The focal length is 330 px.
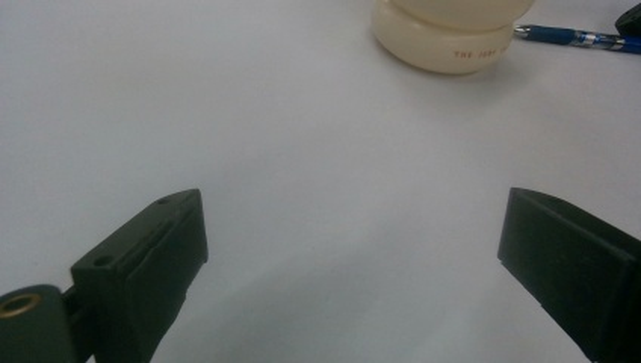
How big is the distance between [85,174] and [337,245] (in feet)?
0.409

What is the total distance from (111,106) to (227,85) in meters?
0.066

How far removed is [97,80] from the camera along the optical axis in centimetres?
19.5

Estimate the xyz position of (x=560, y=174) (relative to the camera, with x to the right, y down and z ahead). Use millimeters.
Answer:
(137, -4, 186)

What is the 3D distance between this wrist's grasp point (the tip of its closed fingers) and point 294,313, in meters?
0.050

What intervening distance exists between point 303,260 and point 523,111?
182 mm

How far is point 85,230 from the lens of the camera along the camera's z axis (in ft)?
0.456

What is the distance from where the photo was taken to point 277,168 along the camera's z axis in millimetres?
169

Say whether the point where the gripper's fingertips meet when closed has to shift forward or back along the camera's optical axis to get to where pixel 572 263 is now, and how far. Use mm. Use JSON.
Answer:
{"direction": "back", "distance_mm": 43}

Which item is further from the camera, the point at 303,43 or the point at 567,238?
the point at 303,43

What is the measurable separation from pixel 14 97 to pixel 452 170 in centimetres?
24.6

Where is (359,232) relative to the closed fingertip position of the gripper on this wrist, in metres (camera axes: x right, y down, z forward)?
(0.008, 0.016, 0.038)

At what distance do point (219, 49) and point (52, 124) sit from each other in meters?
0.109

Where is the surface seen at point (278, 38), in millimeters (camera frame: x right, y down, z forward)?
(-31, -106, 242)

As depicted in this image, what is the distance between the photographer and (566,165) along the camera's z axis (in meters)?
0.191

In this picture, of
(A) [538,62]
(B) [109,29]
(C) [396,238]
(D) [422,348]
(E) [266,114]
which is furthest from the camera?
(A) [538,62]

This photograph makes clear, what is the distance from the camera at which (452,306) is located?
0.444 ft

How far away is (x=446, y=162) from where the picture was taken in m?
0.183

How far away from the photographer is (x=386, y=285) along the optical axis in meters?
0.138

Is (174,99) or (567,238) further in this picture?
(174,99)

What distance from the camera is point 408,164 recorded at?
0.180m

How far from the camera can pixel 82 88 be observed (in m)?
0.190

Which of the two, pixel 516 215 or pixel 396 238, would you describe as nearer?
pixel 516 215

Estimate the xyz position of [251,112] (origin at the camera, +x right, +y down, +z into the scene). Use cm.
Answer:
(-4.0, -4.0, 19.2)

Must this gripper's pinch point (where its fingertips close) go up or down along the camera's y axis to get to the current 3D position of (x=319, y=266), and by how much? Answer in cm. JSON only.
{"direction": "down", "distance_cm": 2.9}

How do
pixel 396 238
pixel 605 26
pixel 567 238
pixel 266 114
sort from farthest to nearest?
pixel 605 26 → pixel 266 114 → pixel 396 238 → pixel 567 238

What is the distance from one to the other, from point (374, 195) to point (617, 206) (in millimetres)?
134
